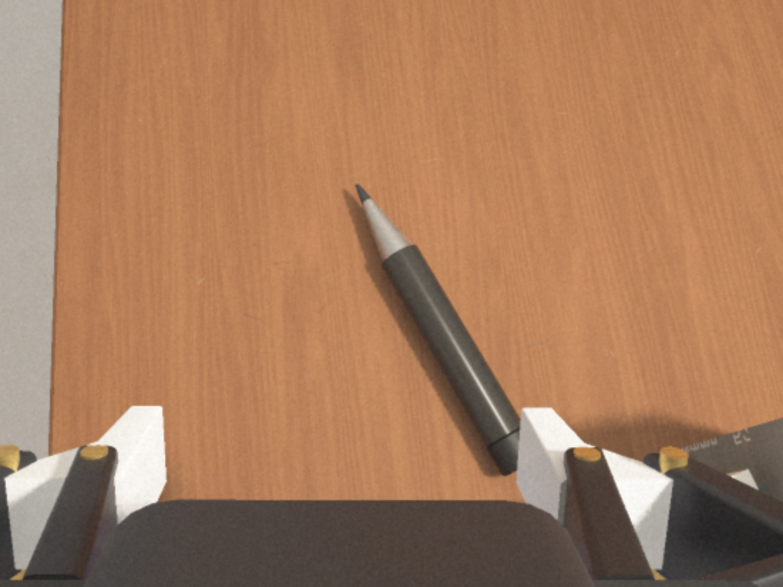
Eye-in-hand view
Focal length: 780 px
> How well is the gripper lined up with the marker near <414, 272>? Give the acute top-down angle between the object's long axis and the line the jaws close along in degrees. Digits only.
61
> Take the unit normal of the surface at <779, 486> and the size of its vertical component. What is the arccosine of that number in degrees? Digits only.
90
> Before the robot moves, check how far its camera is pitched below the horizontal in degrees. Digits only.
69
